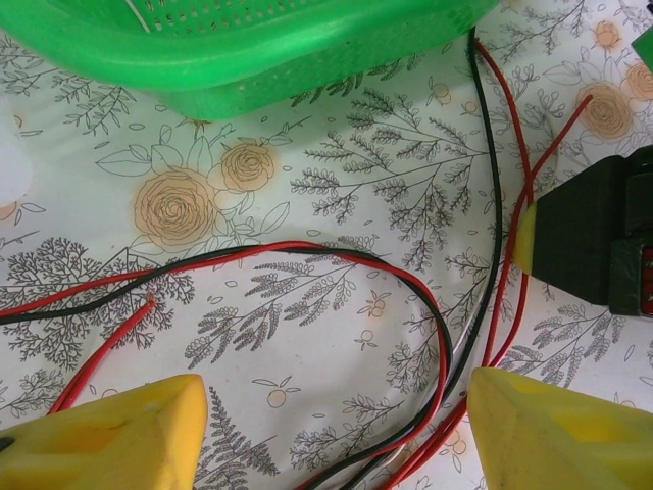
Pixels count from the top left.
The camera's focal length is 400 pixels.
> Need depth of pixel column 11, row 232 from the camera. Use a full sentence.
Relative to the camera, pixel column 11, row 232 sits at a depth of 182 millimeters.
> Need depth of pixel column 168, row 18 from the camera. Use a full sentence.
Relative to the camera, pixel column 168, row 18 sits at a depth of 212 millimeters.
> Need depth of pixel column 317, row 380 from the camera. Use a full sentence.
Relative to the camera, pixel column 317, row 380 sits at a depth of 190 millimeters.
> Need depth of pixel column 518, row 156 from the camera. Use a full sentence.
Relative to the camera, pixel column 518, row 156 sits at a depth of 230 millimeters.
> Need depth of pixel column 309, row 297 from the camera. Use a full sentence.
Relative to the camera, pixel column 309, row 297 sits at a depth of 197 millimeters.
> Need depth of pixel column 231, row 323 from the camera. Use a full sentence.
Relative to the camera, pixel column 231, row 323 sits at a depth of 189 millimeters.
